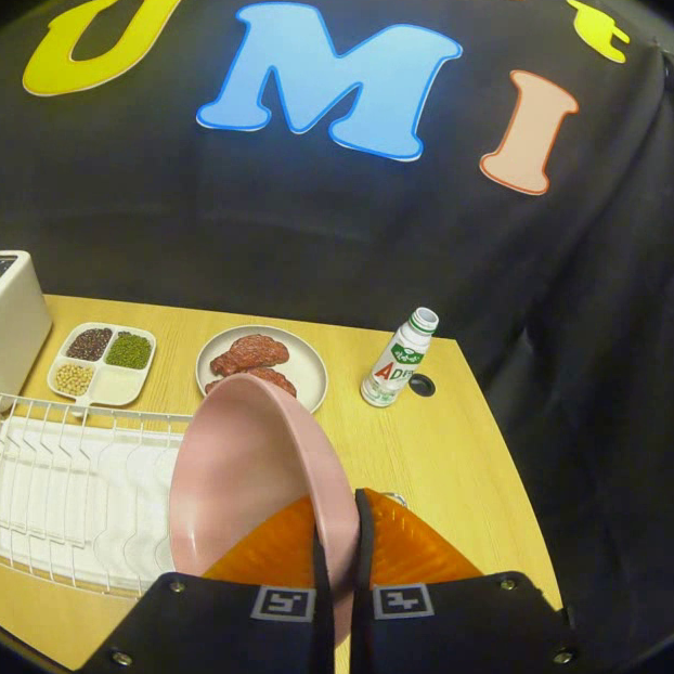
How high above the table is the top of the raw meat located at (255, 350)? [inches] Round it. 1 inch
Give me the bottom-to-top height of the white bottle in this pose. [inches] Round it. 8 inches
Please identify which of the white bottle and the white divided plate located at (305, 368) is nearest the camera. the white bottle
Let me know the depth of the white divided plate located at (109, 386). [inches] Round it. 16 inches
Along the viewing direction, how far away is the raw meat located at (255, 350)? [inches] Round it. 22 inches
